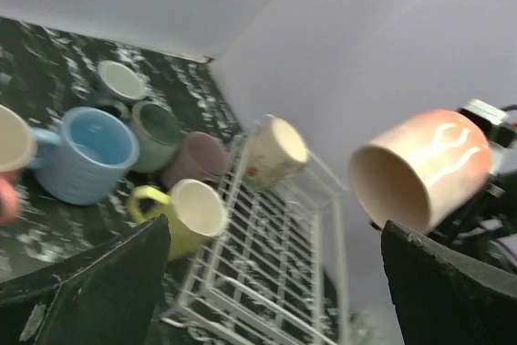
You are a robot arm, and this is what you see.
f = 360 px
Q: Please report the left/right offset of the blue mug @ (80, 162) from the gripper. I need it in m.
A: 0.226 m left
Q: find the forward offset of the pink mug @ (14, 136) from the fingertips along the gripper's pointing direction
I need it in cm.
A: 17.1 cm
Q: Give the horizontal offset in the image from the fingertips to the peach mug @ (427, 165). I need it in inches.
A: 4.3 in right
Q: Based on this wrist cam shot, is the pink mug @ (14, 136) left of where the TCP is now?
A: Yes
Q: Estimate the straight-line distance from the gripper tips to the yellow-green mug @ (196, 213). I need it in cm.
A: 31.0 cm
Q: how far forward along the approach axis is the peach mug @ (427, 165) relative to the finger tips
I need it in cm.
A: 9.5 cm
